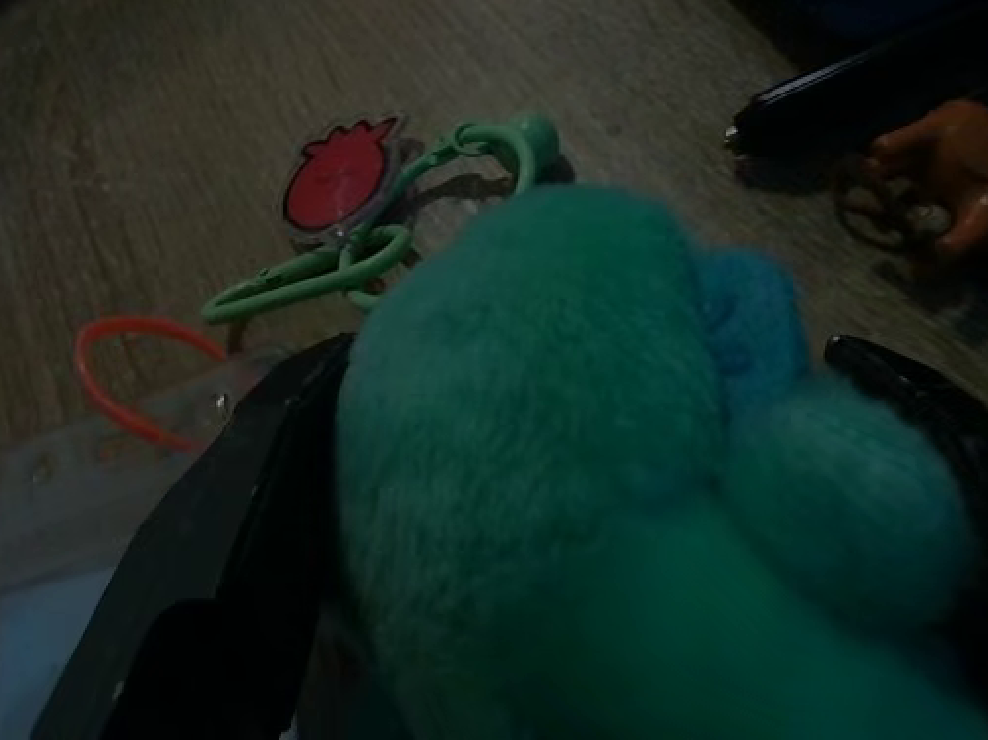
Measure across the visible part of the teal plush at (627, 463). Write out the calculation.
Actual size ≈ 6.0 cm
Edges: (339, 463), (941, 463)
Apparent size = 941 - 339 = 602 px
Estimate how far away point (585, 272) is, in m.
0.083
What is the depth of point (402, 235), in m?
0.151
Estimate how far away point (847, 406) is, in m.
0.078
